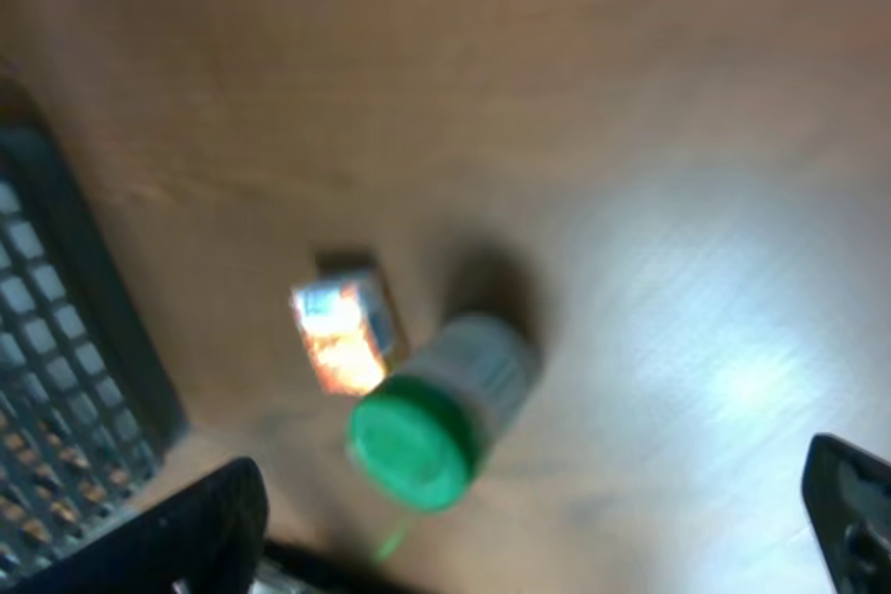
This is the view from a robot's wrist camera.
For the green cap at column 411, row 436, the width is 6.4 cm.
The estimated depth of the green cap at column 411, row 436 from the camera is 24.8 cm.
